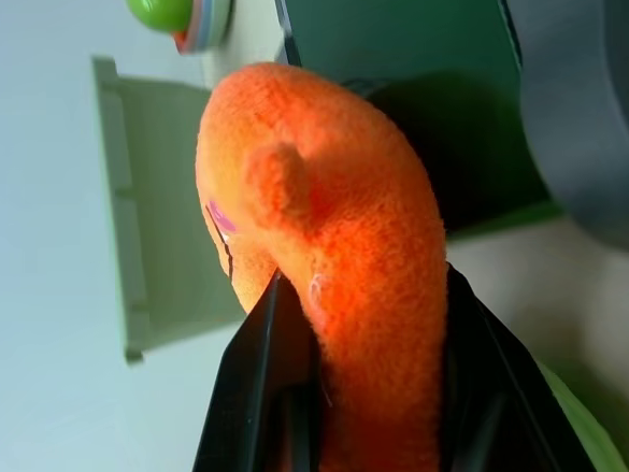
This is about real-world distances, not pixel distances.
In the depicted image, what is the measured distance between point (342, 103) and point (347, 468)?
0.058 meters

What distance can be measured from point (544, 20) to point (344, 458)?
0.247 ft

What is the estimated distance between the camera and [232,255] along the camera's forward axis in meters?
0.102

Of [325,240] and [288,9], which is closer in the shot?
[325,240]

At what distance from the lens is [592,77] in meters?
0.058

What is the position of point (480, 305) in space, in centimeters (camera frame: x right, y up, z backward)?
(2.8, -1.2, -7.2)

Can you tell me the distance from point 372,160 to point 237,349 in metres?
0.036

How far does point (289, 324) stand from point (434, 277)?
0.024 m

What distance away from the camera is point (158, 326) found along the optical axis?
0.330 meters

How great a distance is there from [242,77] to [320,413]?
59 millimetres

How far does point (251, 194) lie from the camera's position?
0.200 ft

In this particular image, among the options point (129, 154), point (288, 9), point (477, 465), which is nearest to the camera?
point (477, 465)

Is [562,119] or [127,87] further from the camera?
[127,87]

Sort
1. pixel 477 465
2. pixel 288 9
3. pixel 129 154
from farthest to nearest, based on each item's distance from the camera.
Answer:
pixel 129 154 > pixel 288 9 > pixel 477 465

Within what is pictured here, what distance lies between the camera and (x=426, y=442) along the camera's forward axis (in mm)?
65

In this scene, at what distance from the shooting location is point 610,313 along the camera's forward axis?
120 millimetres

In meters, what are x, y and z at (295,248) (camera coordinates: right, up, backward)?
(-0.003, -0.002, -0.064)

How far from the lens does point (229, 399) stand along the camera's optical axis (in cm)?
5.9

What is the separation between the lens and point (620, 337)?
11.8 cm

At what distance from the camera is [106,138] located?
0.334m

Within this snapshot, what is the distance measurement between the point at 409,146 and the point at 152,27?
41.8 cm

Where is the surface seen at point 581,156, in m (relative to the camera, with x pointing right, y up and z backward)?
(0.039, 0.012, -0.061)

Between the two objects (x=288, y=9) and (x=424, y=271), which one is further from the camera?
(x=288, y=9)
